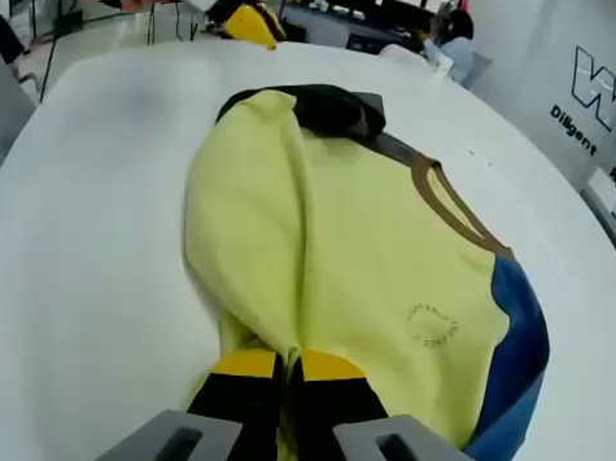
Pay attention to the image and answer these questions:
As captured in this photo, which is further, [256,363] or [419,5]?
[419,5]

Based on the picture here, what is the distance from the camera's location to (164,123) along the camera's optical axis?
0.224 meters

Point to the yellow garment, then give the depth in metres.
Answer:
(345, 275), 0.139 metres

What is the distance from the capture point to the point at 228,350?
11.6cm

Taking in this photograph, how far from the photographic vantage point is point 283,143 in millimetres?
191

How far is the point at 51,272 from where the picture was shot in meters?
0.109

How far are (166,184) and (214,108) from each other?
0.421 feet

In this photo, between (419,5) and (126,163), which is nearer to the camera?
(126,163)

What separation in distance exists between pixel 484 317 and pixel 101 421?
0.220 meters

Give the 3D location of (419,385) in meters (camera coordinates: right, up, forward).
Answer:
(0.059, -0.079, 0.117)

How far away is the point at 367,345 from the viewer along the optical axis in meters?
0.120

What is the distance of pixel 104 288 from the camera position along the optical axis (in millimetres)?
117

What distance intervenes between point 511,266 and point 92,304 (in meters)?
0.301

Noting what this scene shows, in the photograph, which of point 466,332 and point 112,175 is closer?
point 466,332

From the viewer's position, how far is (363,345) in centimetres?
12.0

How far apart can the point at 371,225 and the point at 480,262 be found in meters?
0.100

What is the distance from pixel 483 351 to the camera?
0.118 metres

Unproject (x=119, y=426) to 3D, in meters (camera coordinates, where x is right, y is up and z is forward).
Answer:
(-0.081, -0.090, 0.078)
